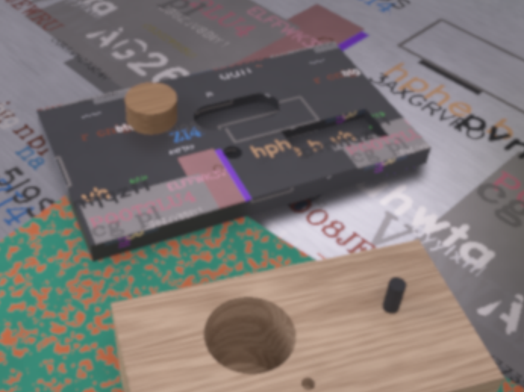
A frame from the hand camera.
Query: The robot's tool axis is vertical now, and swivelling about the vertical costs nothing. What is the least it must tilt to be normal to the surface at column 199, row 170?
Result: 0°
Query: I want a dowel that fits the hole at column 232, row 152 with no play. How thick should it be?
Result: 1 centimeter
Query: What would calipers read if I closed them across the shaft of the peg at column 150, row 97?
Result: 3 centimeters
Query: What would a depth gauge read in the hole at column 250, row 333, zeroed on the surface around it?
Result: 5 centimeters
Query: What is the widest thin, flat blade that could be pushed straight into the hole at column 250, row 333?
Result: 4 centimeters
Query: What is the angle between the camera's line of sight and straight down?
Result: 45°
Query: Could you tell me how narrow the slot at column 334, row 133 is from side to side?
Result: 3 centimeters
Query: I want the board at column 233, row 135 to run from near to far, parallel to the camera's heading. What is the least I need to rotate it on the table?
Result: 61°
